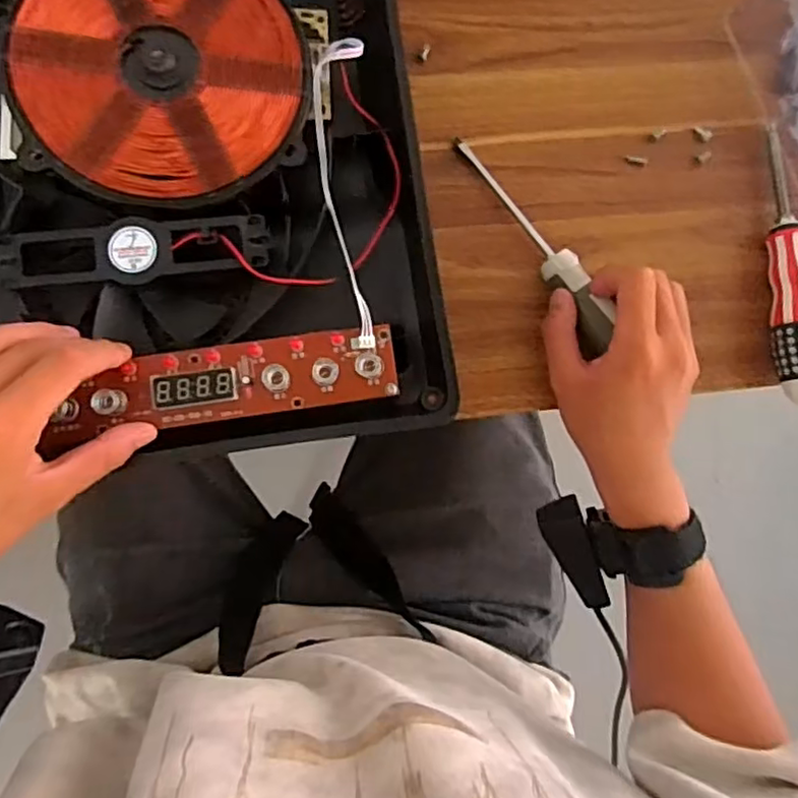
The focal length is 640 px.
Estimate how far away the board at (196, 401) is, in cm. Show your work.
Opposite edges: (46, 424), (396, 361)
Real size ≈ 18.6 cm
Size in the image = sqrt((396 - 46)^2 + (424 - 361)^2) = 356 px
Distance = focal length * real size / size in the image = 640 * 18.6 / 356 = 33.4 cm
